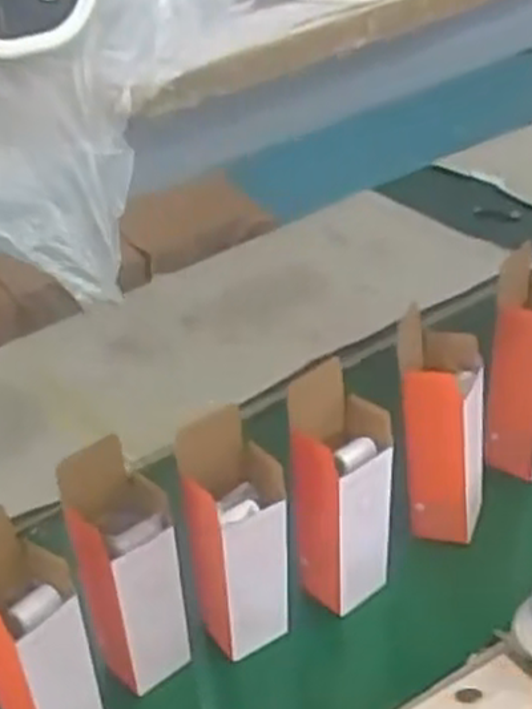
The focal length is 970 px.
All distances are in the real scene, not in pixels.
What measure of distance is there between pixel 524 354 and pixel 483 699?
34.5 centimetres

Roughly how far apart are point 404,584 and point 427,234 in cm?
62.2

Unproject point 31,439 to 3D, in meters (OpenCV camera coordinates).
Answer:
(-0.285, 0.103, 1.151)

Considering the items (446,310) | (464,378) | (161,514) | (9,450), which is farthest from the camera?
(446,310)

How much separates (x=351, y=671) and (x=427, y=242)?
69.6 cm

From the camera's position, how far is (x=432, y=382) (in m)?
0.872

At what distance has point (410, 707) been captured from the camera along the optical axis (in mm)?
796

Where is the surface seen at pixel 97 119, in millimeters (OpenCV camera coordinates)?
(-65, -90, 381)

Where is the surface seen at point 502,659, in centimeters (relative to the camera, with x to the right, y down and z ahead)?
(20.2, 26.1, 82.5)

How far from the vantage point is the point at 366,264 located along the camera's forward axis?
1448 mm

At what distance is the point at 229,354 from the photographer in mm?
1299

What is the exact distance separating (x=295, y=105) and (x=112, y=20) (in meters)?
0.097

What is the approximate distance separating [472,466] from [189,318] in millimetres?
527

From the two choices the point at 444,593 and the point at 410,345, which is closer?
the point at 410,345

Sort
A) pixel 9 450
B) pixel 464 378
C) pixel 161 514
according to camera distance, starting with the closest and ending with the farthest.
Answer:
1. pixel 161 514
2. pixel 464 378
3. pixel 9 450

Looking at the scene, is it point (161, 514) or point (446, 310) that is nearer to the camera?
point (161, 514)

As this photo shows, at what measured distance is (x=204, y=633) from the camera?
86.5 cm

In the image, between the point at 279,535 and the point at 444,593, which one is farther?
the point at 444,593

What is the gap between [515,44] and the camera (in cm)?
51.8

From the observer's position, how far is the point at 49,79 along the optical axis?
388 millimetres

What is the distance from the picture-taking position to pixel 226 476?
2.611ft

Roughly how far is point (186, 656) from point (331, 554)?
160 millimetres

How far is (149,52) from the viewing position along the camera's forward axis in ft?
1.265
